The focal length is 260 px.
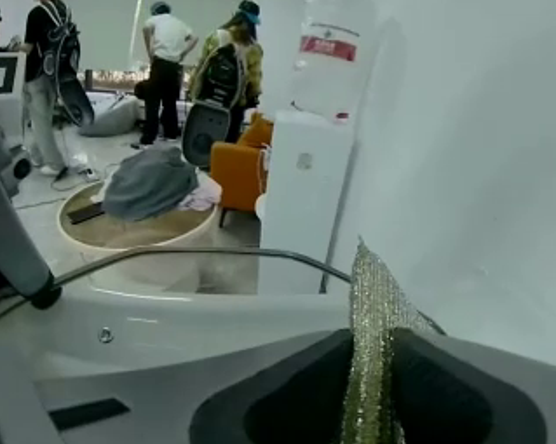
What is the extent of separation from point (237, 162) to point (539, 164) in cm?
155.3

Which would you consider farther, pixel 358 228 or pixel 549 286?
pixel 358 228

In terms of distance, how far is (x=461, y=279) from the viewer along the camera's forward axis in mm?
317

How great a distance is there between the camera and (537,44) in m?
0.17

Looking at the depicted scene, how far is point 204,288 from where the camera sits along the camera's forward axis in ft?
4.49

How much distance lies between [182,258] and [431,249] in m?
1.02

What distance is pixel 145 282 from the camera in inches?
42.07

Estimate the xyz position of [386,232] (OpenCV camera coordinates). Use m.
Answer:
(0.263, 0.029, 0.613)

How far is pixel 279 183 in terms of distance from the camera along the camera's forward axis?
98.7cm

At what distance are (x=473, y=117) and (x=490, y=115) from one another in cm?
4.0

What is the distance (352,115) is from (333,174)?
0.826ft

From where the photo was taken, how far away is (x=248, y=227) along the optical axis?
6.182 ft

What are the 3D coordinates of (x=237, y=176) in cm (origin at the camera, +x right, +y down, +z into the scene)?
(-24.9, -27.2, 165.8)

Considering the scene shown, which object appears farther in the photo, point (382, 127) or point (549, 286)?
point (382, 127)

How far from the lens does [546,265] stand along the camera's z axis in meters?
0.18

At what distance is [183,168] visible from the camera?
1.08 meters

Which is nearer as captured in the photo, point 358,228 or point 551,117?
point 551,117
